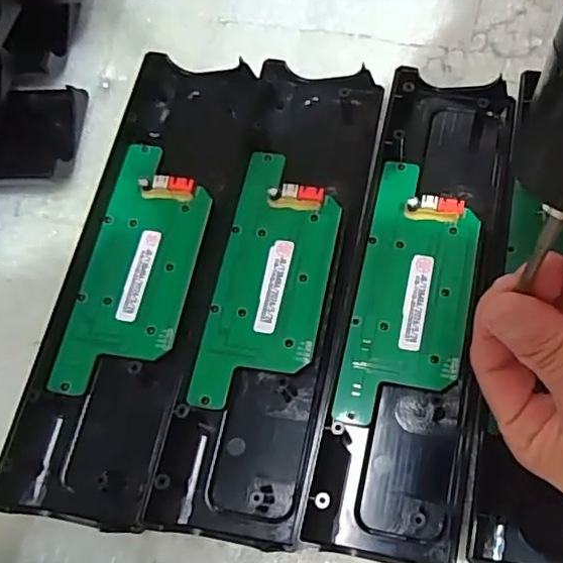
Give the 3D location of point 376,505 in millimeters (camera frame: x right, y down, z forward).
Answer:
(43, 101, 246)

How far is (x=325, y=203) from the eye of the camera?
29.9cm

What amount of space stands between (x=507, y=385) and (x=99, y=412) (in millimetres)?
193

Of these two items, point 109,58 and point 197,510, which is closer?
point 197,510

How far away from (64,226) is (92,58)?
0.12 metres

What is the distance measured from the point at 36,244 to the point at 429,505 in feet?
0.81

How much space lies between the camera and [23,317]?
32.0 cm

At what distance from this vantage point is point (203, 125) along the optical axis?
0.34 meters

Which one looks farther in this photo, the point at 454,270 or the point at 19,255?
the point at 19,255

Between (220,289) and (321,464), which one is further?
(220,289)

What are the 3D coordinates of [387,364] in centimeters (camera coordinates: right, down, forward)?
(5.1, 3.9, 26.2)

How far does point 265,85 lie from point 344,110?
0.156 ft

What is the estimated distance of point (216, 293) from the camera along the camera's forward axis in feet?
0.96

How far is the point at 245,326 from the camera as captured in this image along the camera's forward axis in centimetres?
28.3

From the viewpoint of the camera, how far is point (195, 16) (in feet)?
1.24

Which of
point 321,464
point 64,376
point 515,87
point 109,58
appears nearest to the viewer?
point 321,464

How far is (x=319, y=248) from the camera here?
292 mm

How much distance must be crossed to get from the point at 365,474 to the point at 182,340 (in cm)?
10.9

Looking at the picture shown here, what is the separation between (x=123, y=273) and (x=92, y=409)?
2.70 inches

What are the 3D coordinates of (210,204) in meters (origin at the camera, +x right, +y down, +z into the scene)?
(-0.035, -0.040, 0.314)

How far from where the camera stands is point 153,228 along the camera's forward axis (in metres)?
0.31

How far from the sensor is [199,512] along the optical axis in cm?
25.8

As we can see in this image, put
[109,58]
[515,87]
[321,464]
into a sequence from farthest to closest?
1. [109,58]
2. [515,87]
3. [321,464]
